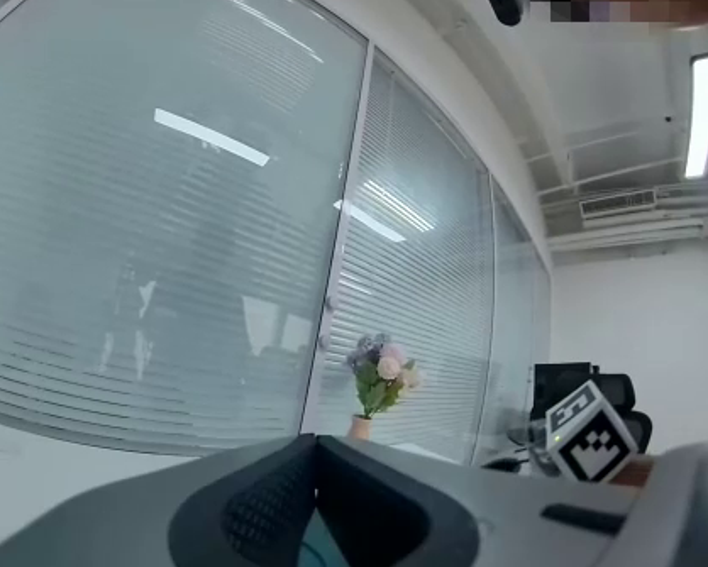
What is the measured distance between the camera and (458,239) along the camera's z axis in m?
1.148

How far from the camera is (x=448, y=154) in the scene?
1.212 m

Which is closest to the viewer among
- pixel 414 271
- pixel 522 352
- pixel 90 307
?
pixel 90 307

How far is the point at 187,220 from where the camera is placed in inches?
16.98

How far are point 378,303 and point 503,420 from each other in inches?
57.52

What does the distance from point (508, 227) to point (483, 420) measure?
51.11 inches

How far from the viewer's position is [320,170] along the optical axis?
26.22 inches

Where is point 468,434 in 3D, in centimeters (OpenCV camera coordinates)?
(59.4, 73.6, 112.3)

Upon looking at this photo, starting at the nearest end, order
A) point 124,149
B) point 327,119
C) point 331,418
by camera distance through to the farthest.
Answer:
point 124,149 < point 331,418 < point 327,119

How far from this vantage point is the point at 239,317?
0.484 meters

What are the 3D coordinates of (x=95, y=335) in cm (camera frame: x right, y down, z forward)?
(-43.7, 8.2, 29.9)

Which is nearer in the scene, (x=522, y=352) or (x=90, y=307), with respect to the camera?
(x=90, y=307)

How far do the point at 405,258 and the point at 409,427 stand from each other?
1.926ft

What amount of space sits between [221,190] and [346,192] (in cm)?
34.6

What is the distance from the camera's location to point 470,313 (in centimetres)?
115.9

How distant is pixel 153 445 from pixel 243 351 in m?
0.262

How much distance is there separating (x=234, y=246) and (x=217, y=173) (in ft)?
0.544

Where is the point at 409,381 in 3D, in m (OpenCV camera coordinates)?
(0.120, 0.205, 0.517)

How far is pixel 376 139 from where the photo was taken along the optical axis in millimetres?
851

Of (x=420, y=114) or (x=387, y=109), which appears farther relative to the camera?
(x=420, y=114)

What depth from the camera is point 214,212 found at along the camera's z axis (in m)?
0.469

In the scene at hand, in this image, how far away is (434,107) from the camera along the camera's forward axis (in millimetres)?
1224

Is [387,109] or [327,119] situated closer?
[327,119]
